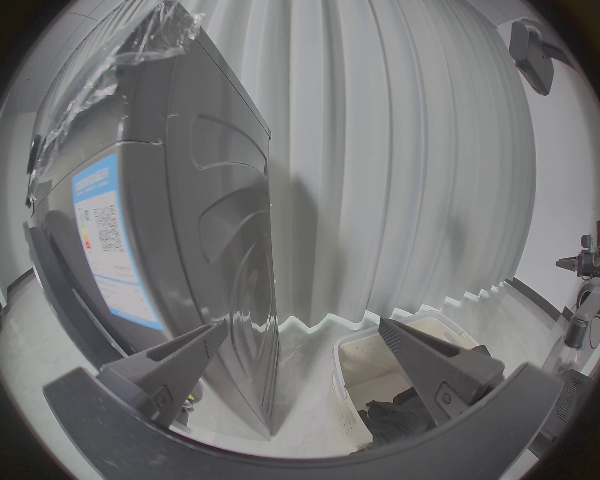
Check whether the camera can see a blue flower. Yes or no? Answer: no
Point to the basket. Answer: (362, 368)
Where in the image do you see any machine, and how far from the camera (in centimeters)? Answer: (187, 237), 10.2 centimeters
